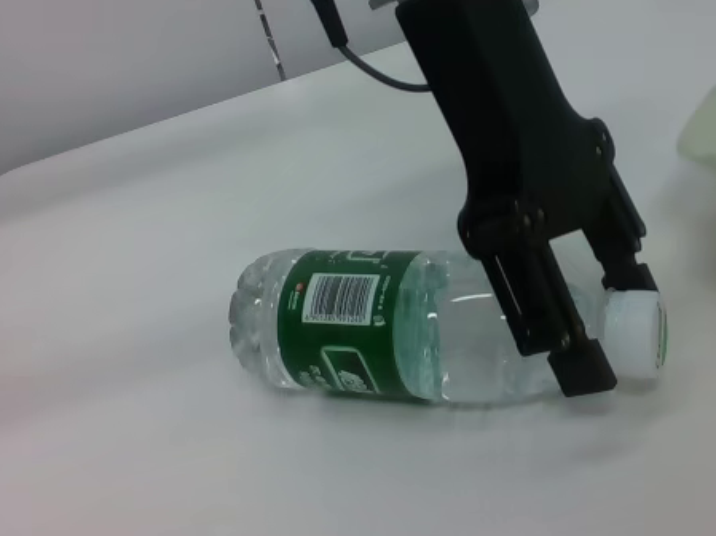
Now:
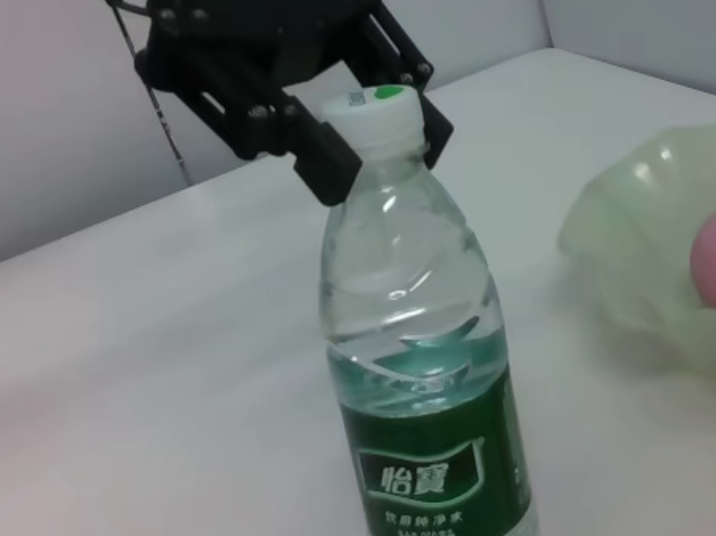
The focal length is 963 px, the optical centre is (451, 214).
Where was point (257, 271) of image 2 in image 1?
[355, 165]
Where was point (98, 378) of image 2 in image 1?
[198, 256]
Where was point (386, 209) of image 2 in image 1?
moved
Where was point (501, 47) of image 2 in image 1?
out of view
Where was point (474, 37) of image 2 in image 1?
out of view
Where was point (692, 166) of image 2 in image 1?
out of view
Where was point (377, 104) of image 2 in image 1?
moved
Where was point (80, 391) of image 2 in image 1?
[181, 266]
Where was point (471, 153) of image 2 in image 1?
[576, 62]
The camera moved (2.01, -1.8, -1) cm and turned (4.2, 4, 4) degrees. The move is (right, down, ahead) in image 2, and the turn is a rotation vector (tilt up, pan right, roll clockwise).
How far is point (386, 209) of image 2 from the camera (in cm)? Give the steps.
Match in image 1: it moved, so can't triangulate
Estimated depth ≈ 30.1 cm
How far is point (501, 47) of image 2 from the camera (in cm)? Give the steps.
Match in image 1: out of view, so can't triangulate
Estimated depth ≈ 90.7 cm
